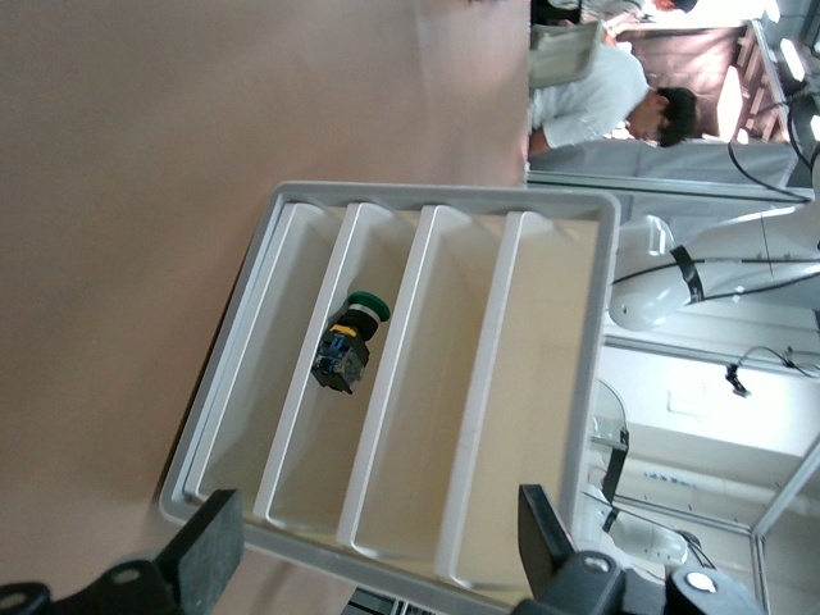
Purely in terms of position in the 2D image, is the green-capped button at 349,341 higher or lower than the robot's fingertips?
Higher.
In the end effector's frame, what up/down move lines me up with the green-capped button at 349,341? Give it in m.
0.022m up.
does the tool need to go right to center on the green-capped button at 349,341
No.
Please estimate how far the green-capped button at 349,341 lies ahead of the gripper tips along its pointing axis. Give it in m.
0.218m.
